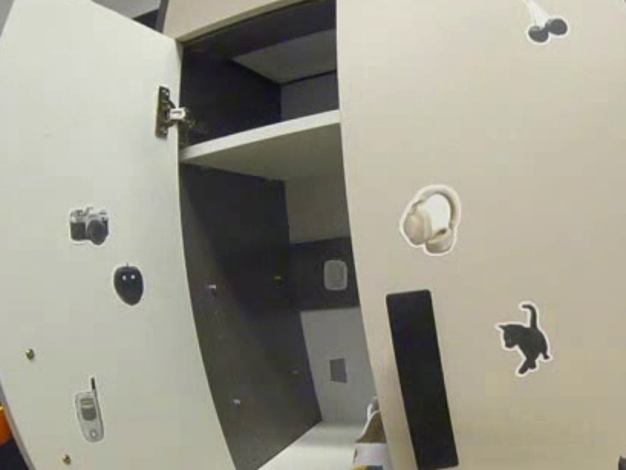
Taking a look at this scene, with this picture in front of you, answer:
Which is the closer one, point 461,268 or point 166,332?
point 461,268

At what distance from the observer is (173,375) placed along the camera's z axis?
1.607 ft

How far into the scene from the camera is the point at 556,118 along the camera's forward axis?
0.34 meters

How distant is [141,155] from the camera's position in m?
0.50

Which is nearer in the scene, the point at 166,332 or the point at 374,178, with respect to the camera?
the point at 374,178

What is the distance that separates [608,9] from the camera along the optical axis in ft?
1.10

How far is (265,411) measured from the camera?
63.8 cm

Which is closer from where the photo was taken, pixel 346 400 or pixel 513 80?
pixel 513 80

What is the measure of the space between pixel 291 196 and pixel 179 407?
1.461 ft

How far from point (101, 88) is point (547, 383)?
51.4cm

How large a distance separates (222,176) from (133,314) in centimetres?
26.2

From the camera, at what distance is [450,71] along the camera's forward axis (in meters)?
0.36

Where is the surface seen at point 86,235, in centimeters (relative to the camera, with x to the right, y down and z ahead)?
(-21.4, -0.2, 42.3)

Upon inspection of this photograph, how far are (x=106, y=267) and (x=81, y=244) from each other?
1.44 inches

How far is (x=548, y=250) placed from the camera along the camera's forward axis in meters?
0.34

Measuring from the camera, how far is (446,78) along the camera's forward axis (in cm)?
36.0

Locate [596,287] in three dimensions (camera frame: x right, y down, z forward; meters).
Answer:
(0.218, 0.047, 0.332)

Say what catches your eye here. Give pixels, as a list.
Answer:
- shoe (369, 427)
